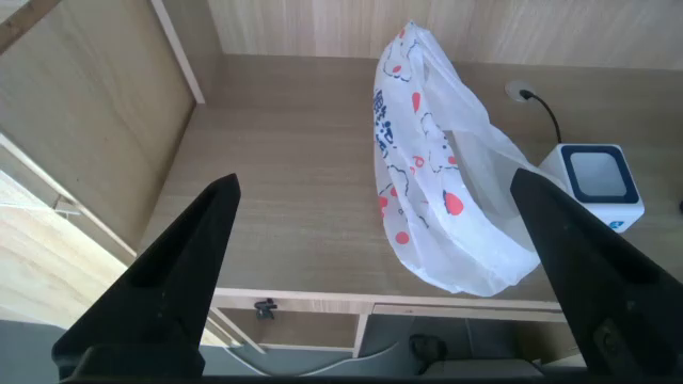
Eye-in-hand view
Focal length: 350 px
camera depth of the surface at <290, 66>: 67 centimeters.
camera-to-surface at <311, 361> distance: 102 centimeters.
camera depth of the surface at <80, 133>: 38 centimeters.
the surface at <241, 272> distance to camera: 44 centimeters.
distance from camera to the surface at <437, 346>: 104 centimeters.
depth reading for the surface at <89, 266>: 51 centimeters.
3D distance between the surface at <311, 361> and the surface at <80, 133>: 86 centimeters.
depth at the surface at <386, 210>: 45 centimeters.
